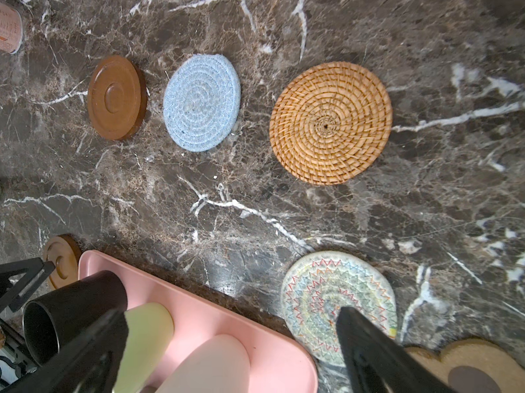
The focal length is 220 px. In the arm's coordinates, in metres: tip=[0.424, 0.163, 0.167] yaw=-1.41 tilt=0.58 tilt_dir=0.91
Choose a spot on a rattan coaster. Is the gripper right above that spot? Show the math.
Rattan coaster: at (331, 113)
Where the gripper would land: (292, 240)
Error right in the picture ≈ 0.036 m
Error up in the picture ≈ 0.117 m
Picture right, in the arm's axes = (cos(yaw), sin(yaw)) = (cos(-1.41), sin(-1.41)) = (0.160, -0.987)
Picture up, in the arm's axes = (-sin(yaw), cos(yaw)) = (0.987, 0.160)
Move = error right × picture right + error up × picture up = 0.036 × (0.160, -0.987) + 0.117 × (0.987, 0.160) = (0.121, -0.017) m
Goal = tip + move = (0.424, 0.163) + (0.121, -0.017) = (0.545, 0.146) m
Length of the move = √(0.121² + (-0.017)²) = 0.122 m
Lined up (within 0.02 m)? 0.122 ≥ 0.02, so no
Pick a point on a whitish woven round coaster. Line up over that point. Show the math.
Whitish woven round coaster: at (202, 93)
Where the gripper would land: (292, 240)
Error right in the picture ≈ -0.104 m
Error up in the picture ≈ 0.155 m
Picture right, in the arm's axes = (cos(yaw), sin(yaw)) = (cos(-1.41), sin(-1.41)) = (0.160, -0.987)
Picture up, in the arm's axes = (-sin(yaw), cos(yaw)) = (0.987, 0.160)
Move = error right × picture right + error up × picture up = -0.104 × (0.160, -0.987) + 0.155 × (0.987, 0.160) = (0.136, 0.127) m
Goal = tip + move = (0.424, 0.163) + (0.136, 0.127) = (0.560, 0.290) m
Length of the move = √(0.136² + 0.127²) = 0.186 m
Lined up before moving (within 0.02 m)? 0.186 ≥ 0.02, so no
